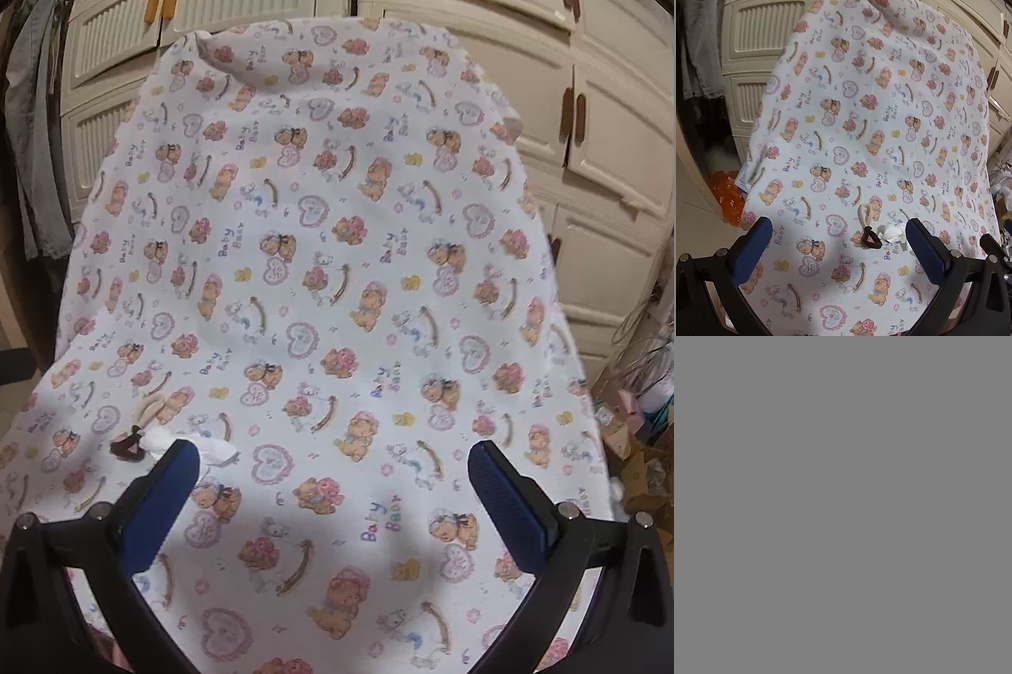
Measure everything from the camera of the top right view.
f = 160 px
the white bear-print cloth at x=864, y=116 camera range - 28.5 cm
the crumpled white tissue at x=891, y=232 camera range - 21.6 cm
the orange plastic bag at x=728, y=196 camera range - 50.4 cm
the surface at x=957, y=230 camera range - 24.7 cm
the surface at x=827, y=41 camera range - 23.1 cm
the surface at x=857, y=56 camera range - 25.2 cm
